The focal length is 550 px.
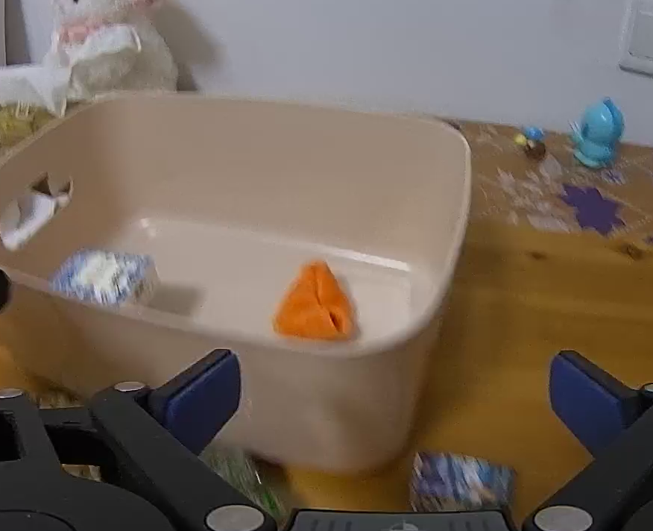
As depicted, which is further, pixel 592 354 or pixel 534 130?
pixel 534 130

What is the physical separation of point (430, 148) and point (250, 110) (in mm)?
130

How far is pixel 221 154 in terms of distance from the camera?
1.335ft

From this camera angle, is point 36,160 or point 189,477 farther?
point 36,160

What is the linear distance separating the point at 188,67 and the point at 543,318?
0.521 metres

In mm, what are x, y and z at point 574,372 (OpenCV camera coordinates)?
(57, 26, 118)

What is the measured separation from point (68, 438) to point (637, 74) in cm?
61.9

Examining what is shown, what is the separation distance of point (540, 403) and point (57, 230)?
35.9 cm

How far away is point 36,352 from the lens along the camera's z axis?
0.294m

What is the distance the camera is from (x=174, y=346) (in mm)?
222

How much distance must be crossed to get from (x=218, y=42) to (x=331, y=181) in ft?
1.117

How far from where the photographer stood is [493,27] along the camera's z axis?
530 mm

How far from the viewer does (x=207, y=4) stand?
0.594 meters

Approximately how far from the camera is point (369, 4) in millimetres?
550

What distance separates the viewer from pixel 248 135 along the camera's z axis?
1.282 feet

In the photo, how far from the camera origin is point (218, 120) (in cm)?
39.0

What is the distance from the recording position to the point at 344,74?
612 millimetres

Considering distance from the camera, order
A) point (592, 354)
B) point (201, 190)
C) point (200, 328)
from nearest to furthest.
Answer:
point (200, 328) < point (592, 354) < point (201, 190)

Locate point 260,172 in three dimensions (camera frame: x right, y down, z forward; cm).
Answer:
(-4.9, -6.8, 40.5)

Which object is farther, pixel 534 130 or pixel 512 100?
pixel 512 100

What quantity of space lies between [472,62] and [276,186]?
0.969 feet

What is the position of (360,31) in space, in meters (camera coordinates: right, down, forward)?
(0.032, -0.256, 0.573)

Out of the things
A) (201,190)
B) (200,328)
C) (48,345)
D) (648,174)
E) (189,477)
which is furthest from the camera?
(648,174)
